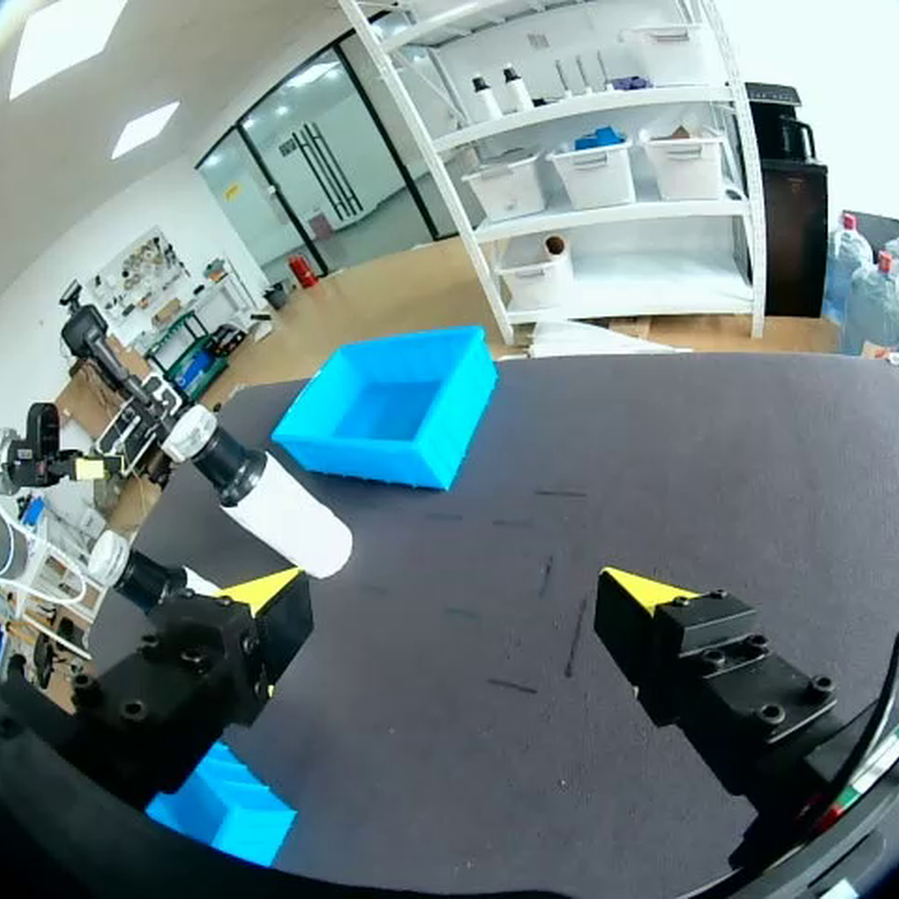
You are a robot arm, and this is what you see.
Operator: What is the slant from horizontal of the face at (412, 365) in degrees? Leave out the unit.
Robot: 83
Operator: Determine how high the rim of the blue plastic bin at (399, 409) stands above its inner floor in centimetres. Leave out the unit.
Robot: 6.7
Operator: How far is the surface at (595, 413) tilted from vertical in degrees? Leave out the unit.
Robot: 90
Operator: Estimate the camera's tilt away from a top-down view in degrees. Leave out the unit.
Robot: 47
